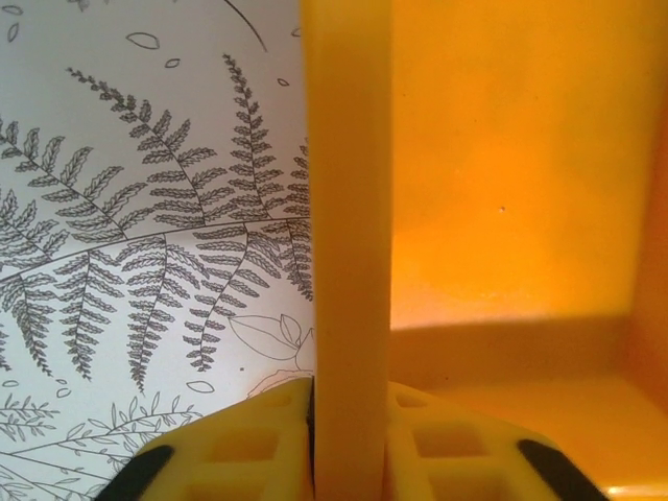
- wrist frame vert delta from the gripper axis to the orange-yellow bin located at <350, 209>: 53 mm up.
- the orange-yellow bin located at <350, 209> distance to camera: 53 mm.
